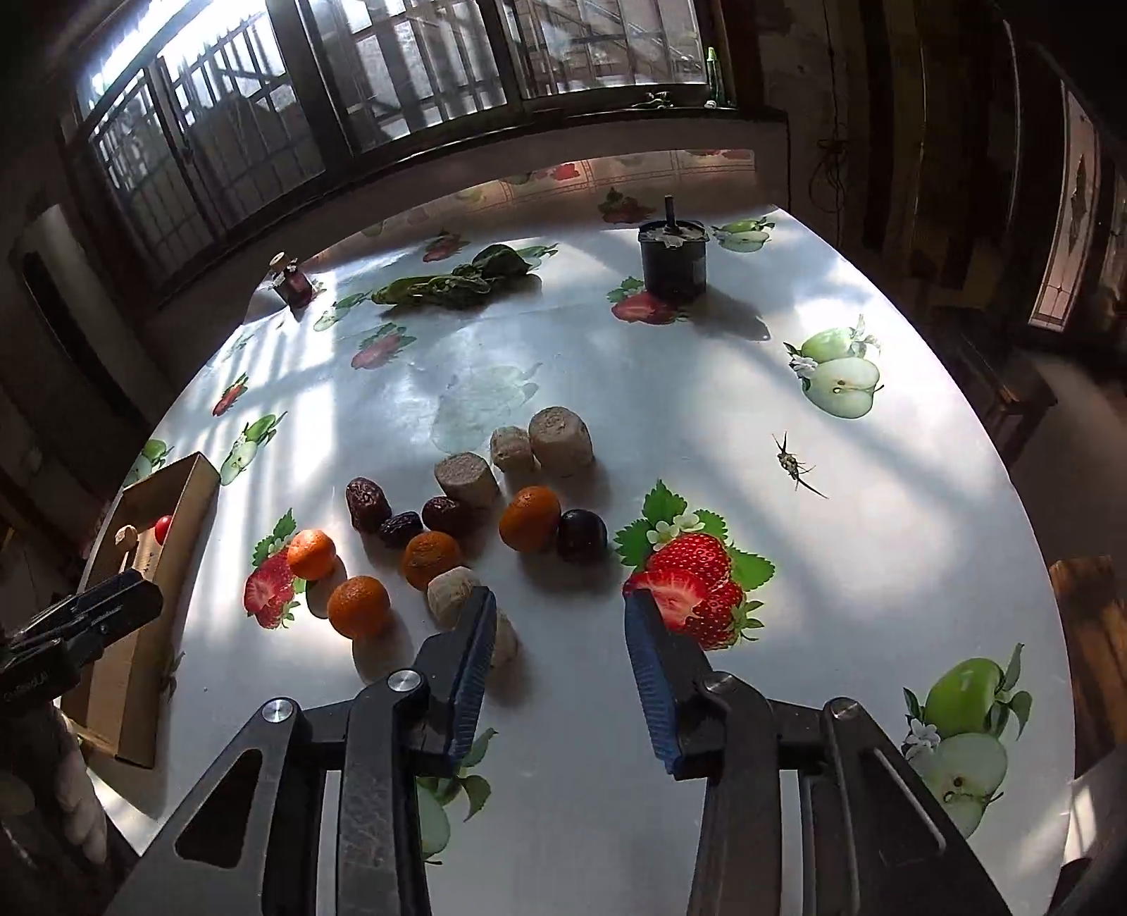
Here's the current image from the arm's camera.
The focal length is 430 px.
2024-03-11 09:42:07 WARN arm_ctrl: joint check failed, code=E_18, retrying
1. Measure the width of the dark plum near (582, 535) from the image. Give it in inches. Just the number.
1.0
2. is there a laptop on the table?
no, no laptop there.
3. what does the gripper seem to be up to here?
it looks like it's picking up the food pieces on the table, maybe to sort them into the cardboard box.
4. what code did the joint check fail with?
the joint check failed with code E_18.
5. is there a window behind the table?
yes, there's a barred window behind it.
